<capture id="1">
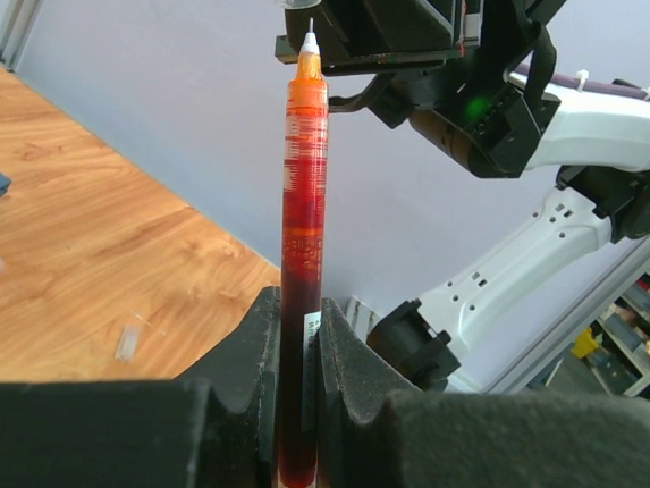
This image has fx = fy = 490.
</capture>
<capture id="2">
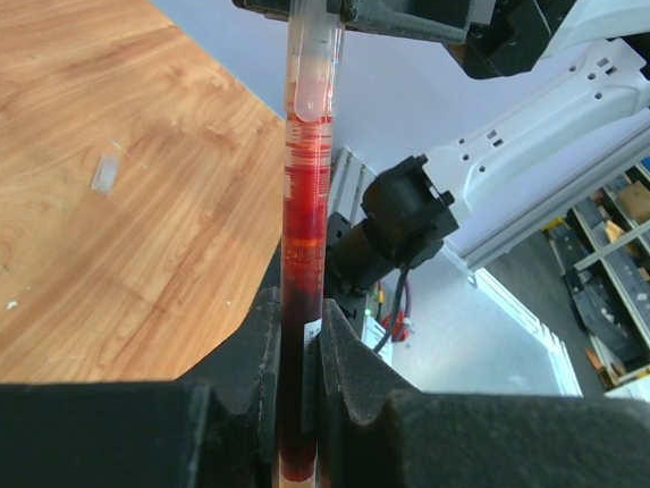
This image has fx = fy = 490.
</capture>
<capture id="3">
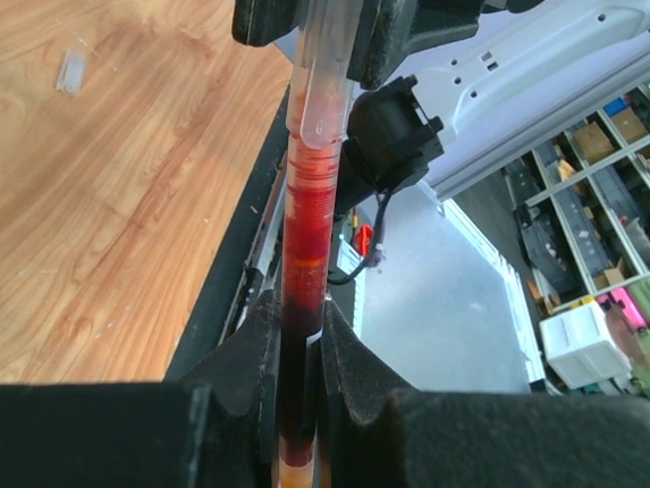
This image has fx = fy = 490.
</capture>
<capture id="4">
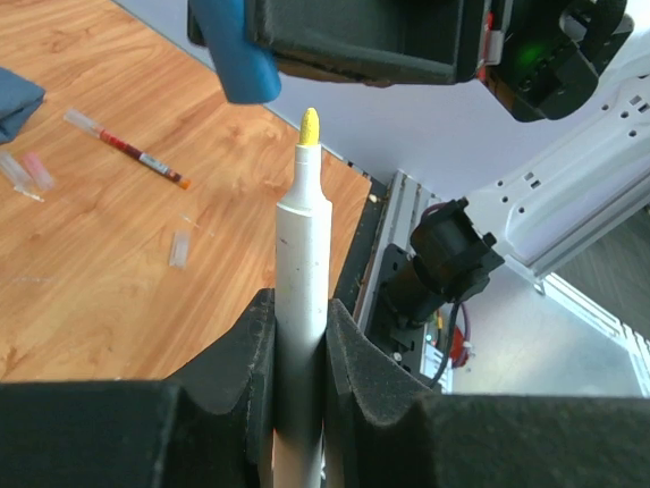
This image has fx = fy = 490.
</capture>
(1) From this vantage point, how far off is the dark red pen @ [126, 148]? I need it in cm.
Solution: 50.6 centimetres
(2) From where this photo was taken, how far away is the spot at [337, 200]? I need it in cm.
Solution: 68.0 centimetres
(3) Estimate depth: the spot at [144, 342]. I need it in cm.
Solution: 38.7 centimetres
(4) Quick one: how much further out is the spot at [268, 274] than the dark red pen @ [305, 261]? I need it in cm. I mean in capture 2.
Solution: 35.8 centimetres
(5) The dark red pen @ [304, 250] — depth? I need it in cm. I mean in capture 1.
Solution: 10.9 centimetres
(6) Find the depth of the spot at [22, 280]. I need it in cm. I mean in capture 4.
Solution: 36.2 centimetres
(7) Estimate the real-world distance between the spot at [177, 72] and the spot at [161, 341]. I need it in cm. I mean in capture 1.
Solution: 49.7 centimetres
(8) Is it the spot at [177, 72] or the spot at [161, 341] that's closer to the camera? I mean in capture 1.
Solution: The spot at [161, 341]
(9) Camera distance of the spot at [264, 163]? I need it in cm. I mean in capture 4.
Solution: 63.6 centimetres
